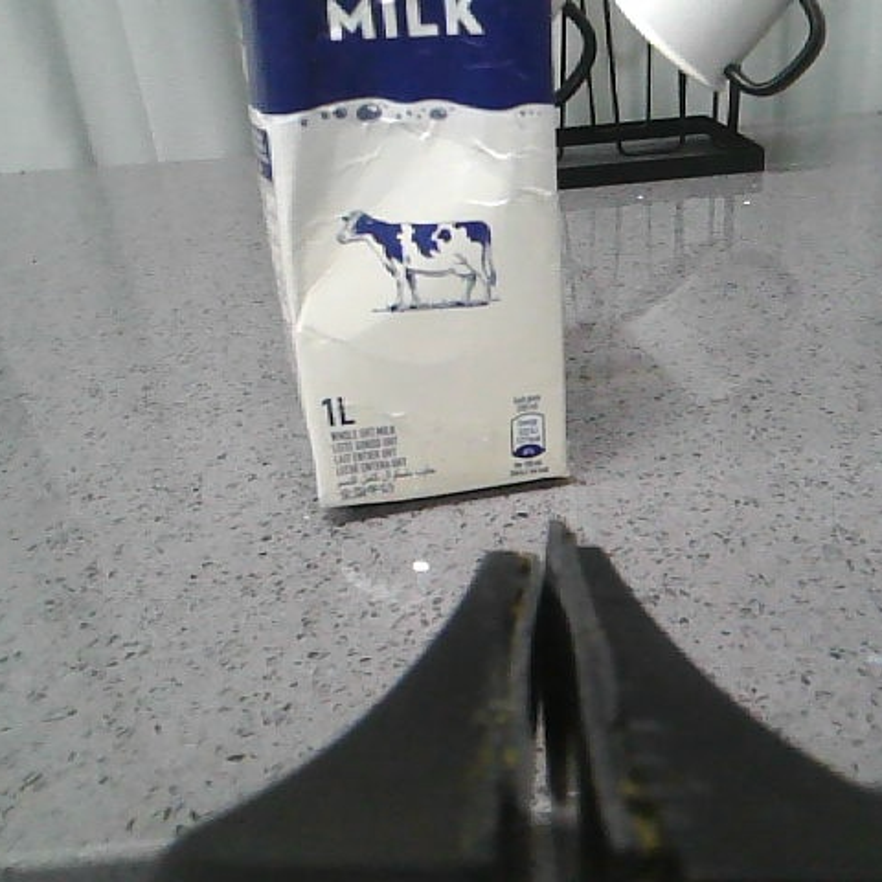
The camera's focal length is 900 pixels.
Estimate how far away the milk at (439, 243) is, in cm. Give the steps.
Actual span ≈ 7.3 cm
Edge pixels: (275, 254), (557, 236)
Apparent span = sqrt((557 - 275)^2 + (254 - 236)^2) = 283 px
Depth = focal length * actual span / apparent span = 900 * 7.3 / 283 = 23.2 cm
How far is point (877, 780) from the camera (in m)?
0.18
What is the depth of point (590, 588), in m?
0.10
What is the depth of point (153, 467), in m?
0.30
